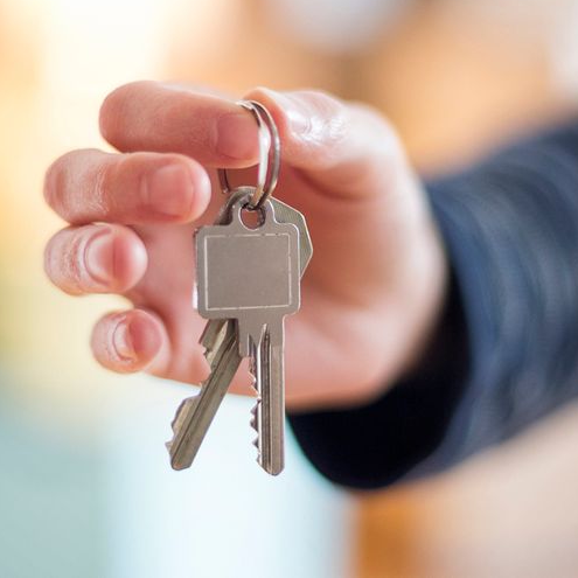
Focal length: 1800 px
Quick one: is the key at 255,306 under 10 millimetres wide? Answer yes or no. no
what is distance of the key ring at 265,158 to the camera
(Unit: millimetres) Estimated at 363 millimetres.
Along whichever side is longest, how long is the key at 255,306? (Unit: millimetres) It's about 56 millimetres long.
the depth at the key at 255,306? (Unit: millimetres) It's about 367 millimetres away.
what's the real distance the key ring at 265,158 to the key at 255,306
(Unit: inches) I'd say 1.2 inches.
